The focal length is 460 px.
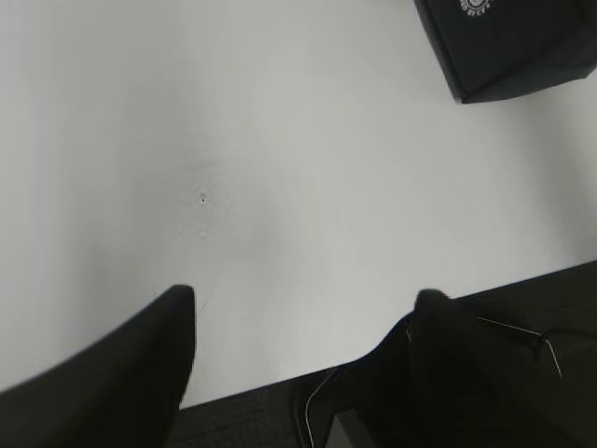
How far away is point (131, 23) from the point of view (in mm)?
428

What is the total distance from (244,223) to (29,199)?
7.27 inches

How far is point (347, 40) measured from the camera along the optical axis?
1.395 feet

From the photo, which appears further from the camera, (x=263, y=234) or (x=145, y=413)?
(x=263, y=234)

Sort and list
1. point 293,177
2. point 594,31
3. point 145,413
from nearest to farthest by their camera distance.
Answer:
point 145,413
point 594,31
point 293,177

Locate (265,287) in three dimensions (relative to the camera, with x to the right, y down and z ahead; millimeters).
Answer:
(-27, 65, 382)

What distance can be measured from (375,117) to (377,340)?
0.631ft

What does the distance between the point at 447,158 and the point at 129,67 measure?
0.972 feet

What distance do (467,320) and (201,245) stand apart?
312 millimetres

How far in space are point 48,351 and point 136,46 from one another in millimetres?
273

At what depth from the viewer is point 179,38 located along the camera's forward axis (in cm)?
42.6

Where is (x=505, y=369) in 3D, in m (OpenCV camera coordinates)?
(0.036, 0.028, 0.081)

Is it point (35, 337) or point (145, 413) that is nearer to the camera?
point (145, 413)

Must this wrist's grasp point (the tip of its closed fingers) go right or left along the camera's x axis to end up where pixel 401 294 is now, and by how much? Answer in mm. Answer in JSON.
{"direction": "right", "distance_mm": 83}

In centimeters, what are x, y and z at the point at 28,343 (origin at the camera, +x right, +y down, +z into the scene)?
(-21.7, 10.8, 37.2)

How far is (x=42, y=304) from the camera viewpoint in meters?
0.378

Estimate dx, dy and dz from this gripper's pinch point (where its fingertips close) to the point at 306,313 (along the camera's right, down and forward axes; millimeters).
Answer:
(4, 54, 257)

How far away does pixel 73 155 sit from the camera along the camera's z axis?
40.3 centimetres

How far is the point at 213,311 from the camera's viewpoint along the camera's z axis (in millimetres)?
378

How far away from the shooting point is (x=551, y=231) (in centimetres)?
38.8

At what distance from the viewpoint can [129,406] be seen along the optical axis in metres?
0.085

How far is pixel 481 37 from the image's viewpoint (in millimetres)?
368

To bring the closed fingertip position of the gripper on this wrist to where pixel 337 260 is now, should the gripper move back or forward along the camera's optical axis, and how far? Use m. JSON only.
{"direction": "forward", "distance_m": 0.265}

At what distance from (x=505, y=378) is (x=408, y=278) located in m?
0.310

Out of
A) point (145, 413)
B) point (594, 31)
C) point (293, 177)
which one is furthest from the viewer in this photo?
point (293, 177)

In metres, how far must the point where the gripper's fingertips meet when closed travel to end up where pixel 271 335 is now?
0.264
